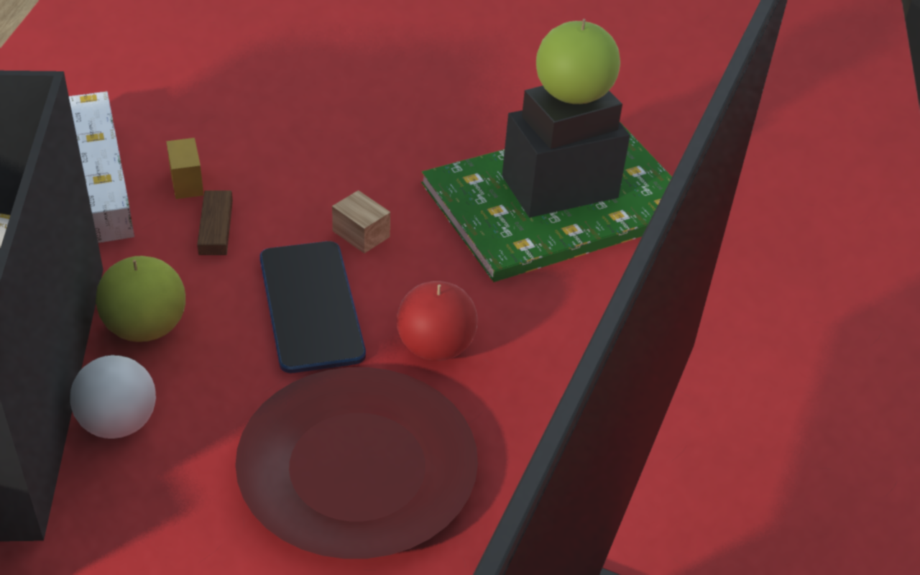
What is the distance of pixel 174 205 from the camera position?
1.224 meters

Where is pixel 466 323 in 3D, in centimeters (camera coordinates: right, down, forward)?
(0.5, 3.1, 105.9)

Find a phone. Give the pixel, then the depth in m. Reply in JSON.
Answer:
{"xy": [311, 307], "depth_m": 1.121}

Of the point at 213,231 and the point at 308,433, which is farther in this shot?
the point at 213,231

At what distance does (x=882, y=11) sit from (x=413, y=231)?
739 millimetres

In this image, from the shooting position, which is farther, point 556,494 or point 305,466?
point 305,466

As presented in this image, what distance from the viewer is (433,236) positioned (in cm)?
121.2

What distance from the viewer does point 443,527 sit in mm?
949

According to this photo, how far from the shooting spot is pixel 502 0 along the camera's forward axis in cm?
153.5

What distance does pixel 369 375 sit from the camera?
3.471ft

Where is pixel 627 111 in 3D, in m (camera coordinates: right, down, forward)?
(0.186, -0.196, 1.380)

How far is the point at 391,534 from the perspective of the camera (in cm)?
94.6

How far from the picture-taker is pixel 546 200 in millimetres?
1208

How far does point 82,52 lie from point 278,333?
512 millimetres

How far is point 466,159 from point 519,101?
4.83 inches

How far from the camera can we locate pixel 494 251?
117.8 cm

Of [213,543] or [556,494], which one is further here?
[213,543]

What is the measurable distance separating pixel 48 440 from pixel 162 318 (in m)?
0.152

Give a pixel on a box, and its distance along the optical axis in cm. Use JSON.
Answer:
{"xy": [102, 166], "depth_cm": 120.1}
